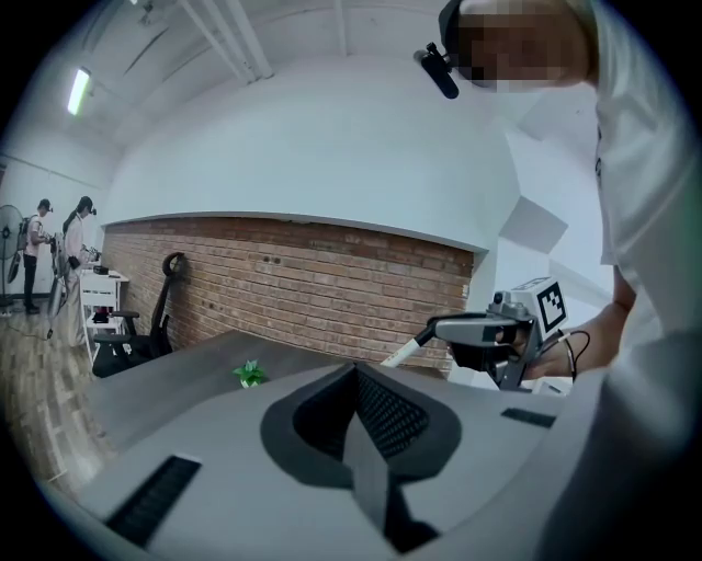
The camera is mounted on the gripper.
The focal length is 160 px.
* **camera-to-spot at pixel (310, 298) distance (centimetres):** 84.6
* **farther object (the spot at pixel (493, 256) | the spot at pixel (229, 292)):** spot at pixel (229, 292)
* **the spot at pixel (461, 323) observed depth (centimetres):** 18.3
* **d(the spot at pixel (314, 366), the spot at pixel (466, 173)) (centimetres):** 120.6
